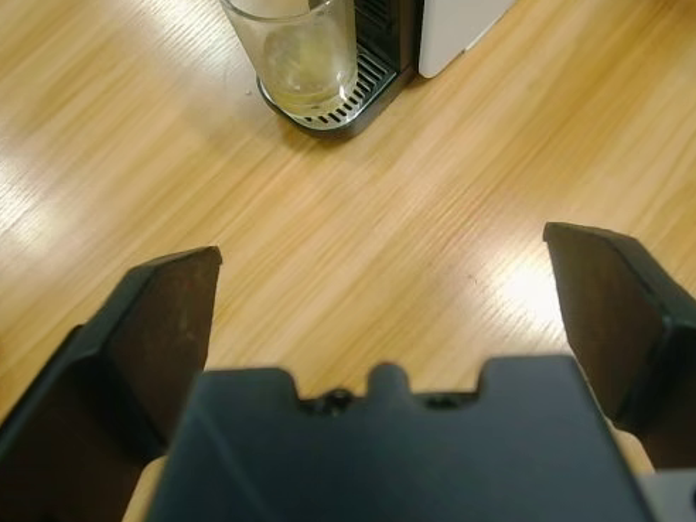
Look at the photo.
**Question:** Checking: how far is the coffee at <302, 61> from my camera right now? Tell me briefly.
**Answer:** 9.5 inches.

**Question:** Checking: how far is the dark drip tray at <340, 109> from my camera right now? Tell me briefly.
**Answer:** 11.4 inches.

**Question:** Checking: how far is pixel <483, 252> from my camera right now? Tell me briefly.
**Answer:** 11.1 inches.

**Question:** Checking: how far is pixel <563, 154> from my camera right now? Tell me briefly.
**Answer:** 11.7 inches.

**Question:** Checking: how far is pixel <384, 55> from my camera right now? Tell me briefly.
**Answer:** 11.6 inches.

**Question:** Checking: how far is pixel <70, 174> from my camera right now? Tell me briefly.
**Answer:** 12.8 inches.

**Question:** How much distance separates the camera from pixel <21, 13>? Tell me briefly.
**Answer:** Its depth is about 14.6 inches.

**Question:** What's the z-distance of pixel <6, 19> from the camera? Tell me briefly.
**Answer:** I'd say 14.6 inches.

